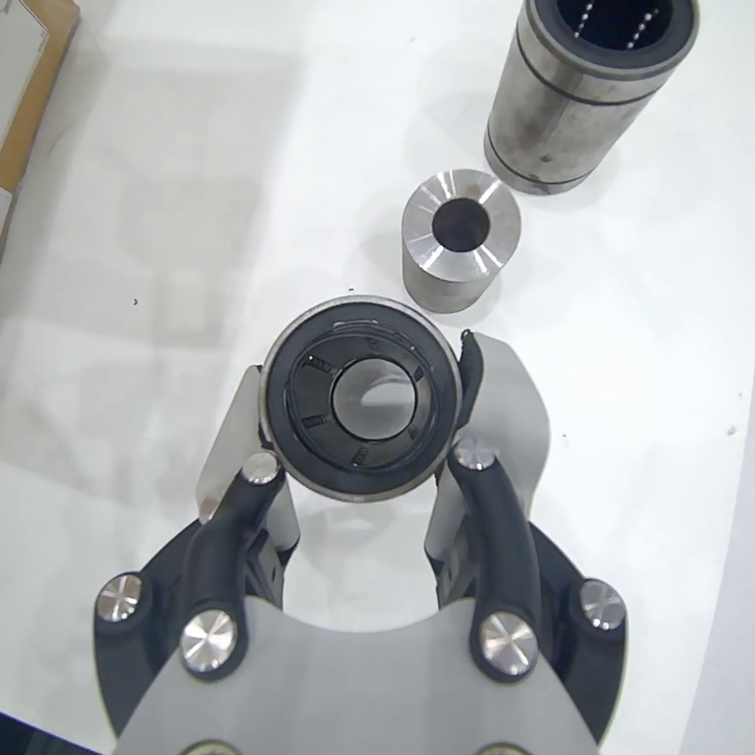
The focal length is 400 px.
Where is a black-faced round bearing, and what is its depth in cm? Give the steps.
Position in the image: (323, 445)
Edges: (360, 296), (360, 501)
Size in pixels = 501 − 296 = 205 px
True size ≈ 5.1 cm
Depth = focal length × true size / size in pixels = 400 × 5.1 / 205 = 10.0 cm
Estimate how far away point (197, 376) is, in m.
0.182
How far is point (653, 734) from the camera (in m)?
0.152
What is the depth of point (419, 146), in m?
0.179
